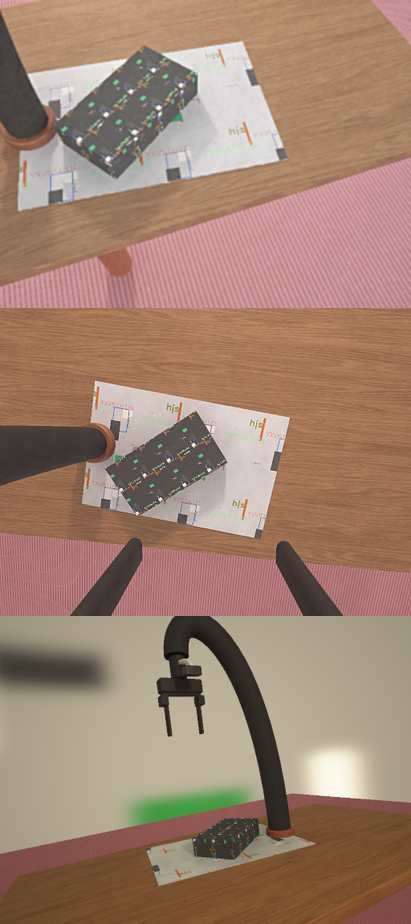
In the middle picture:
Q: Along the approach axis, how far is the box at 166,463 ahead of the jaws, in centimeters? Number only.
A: 29.0
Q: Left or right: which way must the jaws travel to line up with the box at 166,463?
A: left
